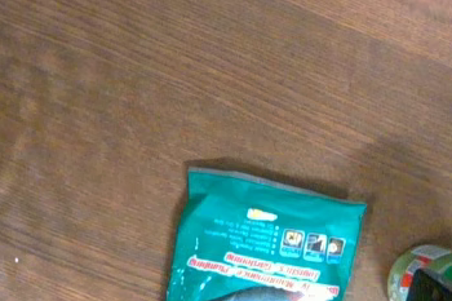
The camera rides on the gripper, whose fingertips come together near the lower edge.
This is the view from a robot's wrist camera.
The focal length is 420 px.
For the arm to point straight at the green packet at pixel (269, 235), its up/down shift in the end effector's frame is 4.9 inches down.
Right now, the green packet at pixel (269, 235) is 8.9 inches from the gripper tips.
